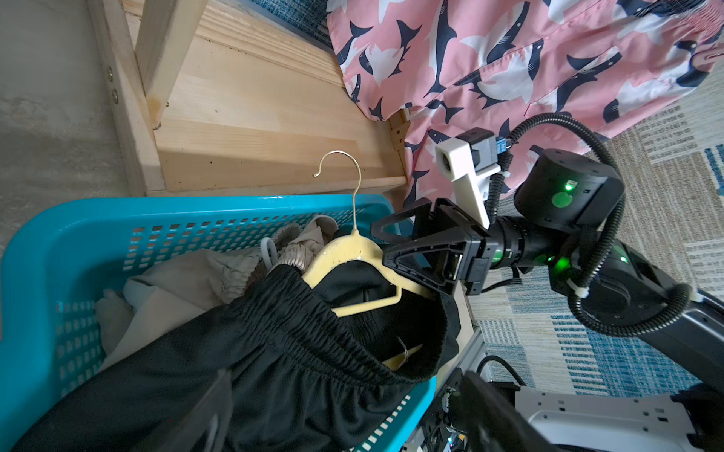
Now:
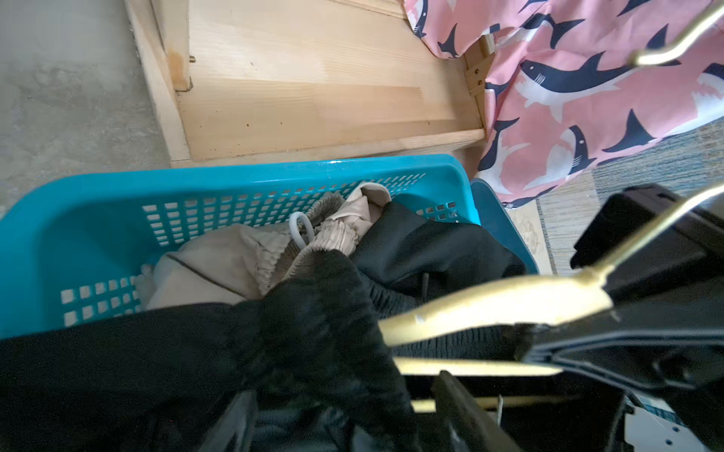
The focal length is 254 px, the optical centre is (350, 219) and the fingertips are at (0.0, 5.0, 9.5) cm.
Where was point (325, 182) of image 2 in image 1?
[287, 212]
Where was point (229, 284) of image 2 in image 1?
[199, 303]
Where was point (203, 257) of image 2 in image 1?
[172, 280]
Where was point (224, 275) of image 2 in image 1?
[193, 295]
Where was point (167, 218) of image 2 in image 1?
[147, 241]
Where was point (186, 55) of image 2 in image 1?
[165, 101]
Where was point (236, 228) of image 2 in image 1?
[202, 252]
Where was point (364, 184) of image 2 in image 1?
[318, 216]
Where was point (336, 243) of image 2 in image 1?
[302, 261]
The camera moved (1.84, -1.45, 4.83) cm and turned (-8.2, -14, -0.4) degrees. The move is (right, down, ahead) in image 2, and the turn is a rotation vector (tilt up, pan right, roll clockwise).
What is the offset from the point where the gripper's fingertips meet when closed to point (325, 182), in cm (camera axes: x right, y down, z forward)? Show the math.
Same point in image 1: (287, 212)
Lens distortion: small
Corrected for the turn = (287, 212) rotated by (8.2, 14, 0.4) degrees = (350, 176)
Shift in x = 350 − 325 = 25 px
Pixels from centre = 350 − 350 = 0 px
Depth = (focal length × move right − pixels from centre × move ahead) ÷ shift = (254 × 1.84 − 0 × 4.83) ÷ 25 = (467.36 − 0) ÷ 25 = 467.36 ÷ 25 = 18.7 cm
Right of the camera ≈ -1.9 cm
Down from the camera ≈ -2.5 cm
Offset = (right, down, depth) − fingertips = (-1.9, -2.5, 18.7) − (0.0, 5.0, 9.5) = (-1.9, -7.5, 9.2) cm
If I closed now, would that point be between the fingertips? no
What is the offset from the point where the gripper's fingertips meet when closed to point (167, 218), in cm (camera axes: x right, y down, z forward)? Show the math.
Same point in image 1: (147, 241)
Lens distortion: small
Corrected for the turn = (147, 241) rotated by (8.2, 14, 0.4) degrees = (234, 203)
Shift in x = 234 − 167 = 67 px
Pixels from centre = 234 − 350 = -116 px
Depth = (focal length × move right − pixels from centre × move ahead) ÷ shift = (254 × 1.84 − (-116) × 4.83) ÷ 67 = (467.36 − (-560.28)) ÷ 67 = 1027.64 ÷ 67 = 15.3 cm
Right of the camera = (x − centre x) × depth ÷ focal length = (167 − 350) × 15.3 ÷ 254 = -11.0 cm
Down from the camera = (y − centre y) × depth ÷ focal length = (218 − 219) × 15.3 ÷ 254 = -0.1 cm
Offset = (right, down, depth) − fingertips = (-11.0, -0.1, 15.3) − (0.0, 5.0, 9.5) = (-11.0, -5.1, 5.8) cm
If I closed now, would that point be between the fingertips? no
